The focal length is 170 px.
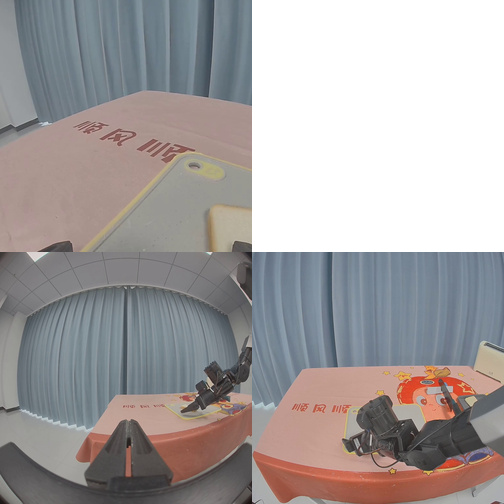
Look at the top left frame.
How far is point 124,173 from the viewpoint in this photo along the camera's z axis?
17.4cm

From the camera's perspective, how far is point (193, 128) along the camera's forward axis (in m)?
0.260

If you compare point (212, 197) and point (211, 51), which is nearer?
point (212, 197)

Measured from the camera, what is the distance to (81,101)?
6.197 ft

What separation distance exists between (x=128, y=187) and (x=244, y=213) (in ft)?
0.343

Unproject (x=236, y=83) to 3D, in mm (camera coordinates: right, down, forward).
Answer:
(570, -250, 781)

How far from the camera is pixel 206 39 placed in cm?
81.4

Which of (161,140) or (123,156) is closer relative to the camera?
(123,156)

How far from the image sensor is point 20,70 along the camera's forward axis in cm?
274.9

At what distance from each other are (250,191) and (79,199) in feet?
0.530

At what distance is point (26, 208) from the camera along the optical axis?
0.145 meters

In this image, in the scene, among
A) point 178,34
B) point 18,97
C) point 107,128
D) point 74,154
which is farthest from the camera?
point 18,97

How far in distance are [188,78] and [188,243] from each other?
99.0 centimetres

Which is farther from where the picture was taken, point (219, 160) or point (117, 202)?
point (219, 160)

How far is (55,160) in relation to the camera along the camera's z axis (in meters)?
0.222

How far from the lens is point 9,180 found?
0.632ft

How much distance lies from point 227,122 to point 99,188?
25.1cm

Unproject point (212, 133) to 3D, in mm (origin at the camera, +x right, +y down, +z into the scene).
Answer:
(131, 8, 238)

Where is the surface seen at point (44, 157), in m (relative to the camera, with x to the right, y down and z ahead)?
(-0.120, 0.042, 0.237)

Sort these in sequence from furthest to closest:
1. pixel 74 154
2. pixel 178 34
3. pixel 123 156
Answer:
pixel 178 34, pixel 74 154, pixel 123 156

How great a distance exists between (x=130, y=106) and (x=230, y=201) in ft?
1.100

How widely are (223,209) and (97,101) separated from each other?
165.2cm

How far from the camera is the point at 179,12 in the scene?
85.8 cm
